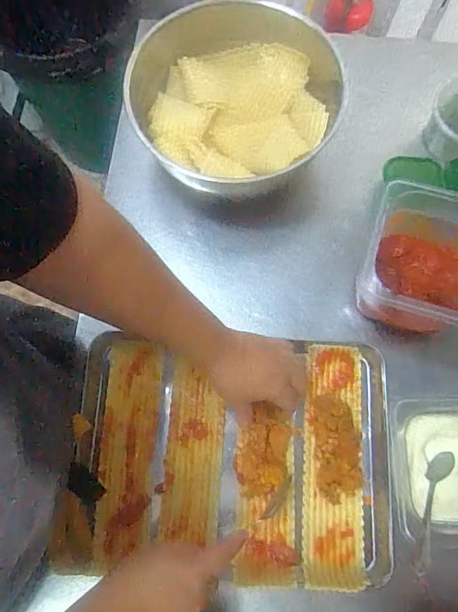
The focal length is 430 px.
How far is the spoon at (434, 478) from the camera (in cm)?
50.5
